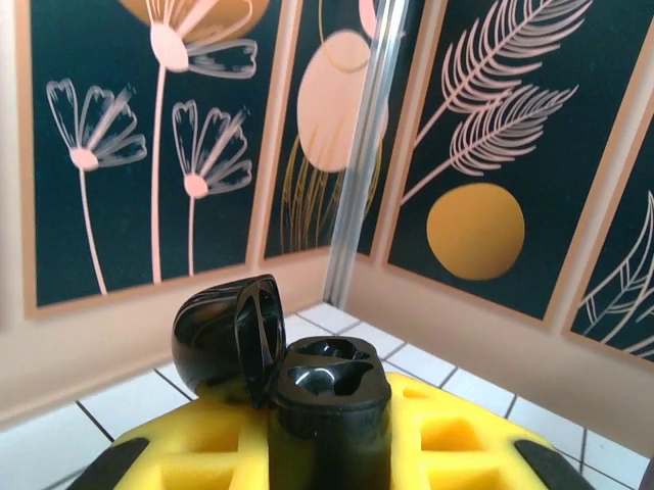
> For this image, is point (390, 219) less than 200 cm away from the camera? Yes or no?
yes
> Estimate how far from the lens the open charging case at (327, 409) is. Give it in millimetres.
61 mm
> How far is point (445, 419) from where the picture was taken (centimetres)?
7.1 cm
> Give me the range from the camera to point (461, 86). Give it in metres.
0.721 m
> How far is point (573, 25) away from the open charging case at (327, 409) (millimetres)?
763 mm
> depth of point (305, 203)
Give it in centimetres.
76.3 cm
